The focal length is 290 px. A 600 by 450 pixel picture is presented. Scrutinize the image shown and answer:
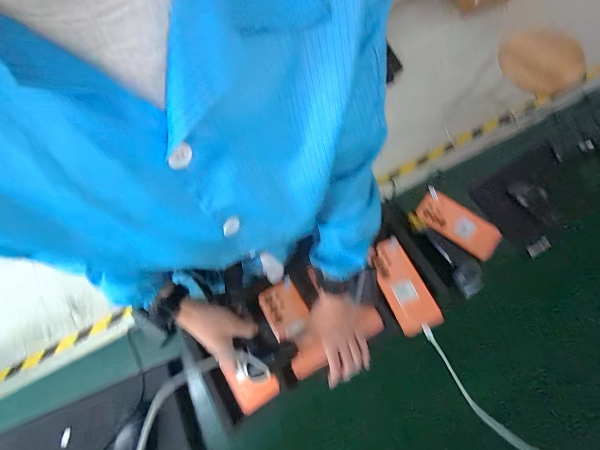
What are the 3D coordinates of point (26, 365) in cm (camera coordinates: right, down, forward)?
(-124.8, 64.1, 132.8)

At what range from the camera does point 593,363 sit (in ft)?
1.789

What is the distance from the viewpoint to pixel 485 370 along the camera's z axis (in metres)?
0.698

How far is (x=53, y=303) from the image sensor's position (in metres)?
1.382

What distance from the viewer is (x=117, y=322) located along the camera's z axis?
132.6 centimetres

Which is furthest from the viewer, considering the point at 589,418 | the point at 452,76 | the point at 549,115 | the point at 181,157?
the point at 452,76

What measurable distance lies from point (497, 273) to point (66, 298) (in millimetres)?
1710

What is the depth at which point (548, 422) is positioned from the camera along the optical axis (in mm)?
583

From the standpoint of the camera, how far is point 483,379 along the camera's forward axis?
0.695m

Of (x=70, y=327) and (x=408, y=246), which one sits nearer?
(x=408, y=246)

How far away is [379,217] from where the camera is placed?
0.442m

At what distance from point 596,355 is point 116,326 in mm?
1604

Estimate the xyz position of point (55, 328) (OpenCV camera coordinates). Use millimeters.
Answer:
(-1138, 483, 1357)

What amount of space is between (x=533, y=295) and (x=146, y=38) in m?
0.804

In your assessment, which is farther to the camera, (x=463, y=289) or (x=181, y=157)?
(x=463, y=289)

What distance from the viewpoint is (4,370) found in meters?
1.389

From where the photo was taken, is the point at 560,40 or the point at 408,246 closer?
the point at 408,246

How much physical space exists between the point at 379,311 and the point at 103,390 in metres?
0.595

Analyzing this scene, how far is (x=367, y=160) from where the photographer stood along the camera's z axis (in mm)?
357

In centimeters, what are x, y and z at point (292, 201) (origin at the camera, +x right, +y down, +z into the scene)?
(-0.8, -2.6, 32.2)

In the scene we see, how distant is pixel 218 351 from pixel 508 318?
0.657m

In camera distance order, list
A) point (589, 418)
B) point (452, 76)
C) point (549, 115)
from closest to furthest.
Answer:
point (589, 418)
point (549, 115)
point (452, 76)

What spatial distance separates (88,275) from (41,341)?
1.408 m
